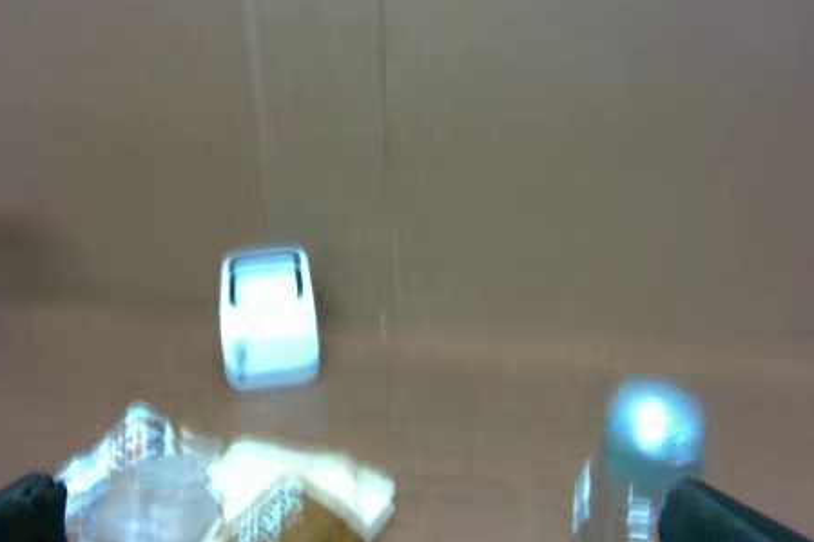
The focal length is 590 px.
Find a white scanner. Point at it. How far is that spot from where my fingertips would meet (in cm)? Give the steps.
Where the fingertips would meet: at (379, 506), depth ≈ 9.5 cm
White scanner: at (271, 350), depth ≈ 54.8 cm
Forward = object depth - fingertip depth = 54.8 - 9.5 = 45.3 cm
Right of the fingertips ≈ -10.2 cm
Down from the fingertips ≈ 2.1 cm
Distance = sqrt(forward^2 + right^2 + down^2) = sqrt(45.3^2 + (-10.2)^2 + 2.1^2) = 46.5 cm
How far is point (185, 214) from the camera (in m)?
0.701
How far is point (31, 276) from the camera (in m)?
0.813
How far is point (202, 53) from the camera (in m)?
0.624
